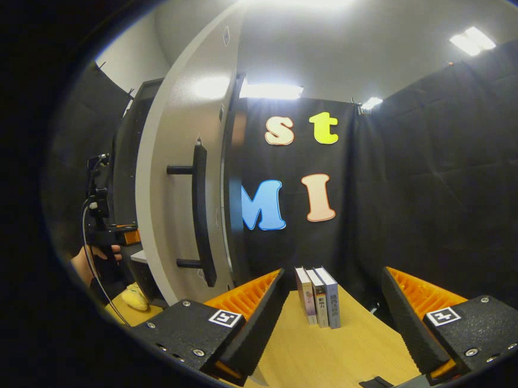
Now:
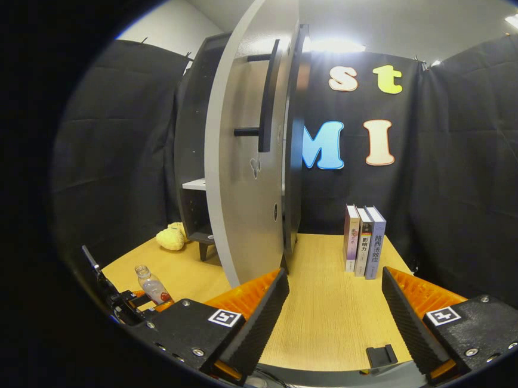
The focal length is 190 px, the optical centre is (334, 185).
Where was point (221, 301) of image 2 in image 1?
on the gripper
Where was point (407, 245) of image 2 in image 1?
[363, 287]
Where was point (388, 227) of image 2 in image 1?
[340, 276]
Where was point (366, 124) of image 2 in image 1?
[304, 180]
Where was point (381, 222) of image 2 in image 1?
[333, 283]
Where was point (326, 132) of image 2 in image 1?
[265, 191]
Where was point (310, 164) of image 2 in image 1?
[251, 226]
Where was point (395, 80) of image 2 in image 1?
[332, 128]
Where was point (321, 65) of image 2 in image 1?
[257, 116]
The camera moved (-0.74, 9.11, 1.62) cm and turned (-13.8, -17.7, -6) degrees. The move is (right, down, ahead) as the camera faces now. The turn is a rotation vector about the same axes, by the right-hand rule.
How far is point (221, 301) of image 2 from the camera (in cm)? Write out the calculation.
In image 1: it moves with the camera, so can't triangulate
Depth: about 7.7 cm
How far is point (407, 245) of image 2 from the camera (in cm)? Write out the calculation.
In image 1: (363, 287)
Lens distortion: too large to triangulate
Depth: about 103.1 cm
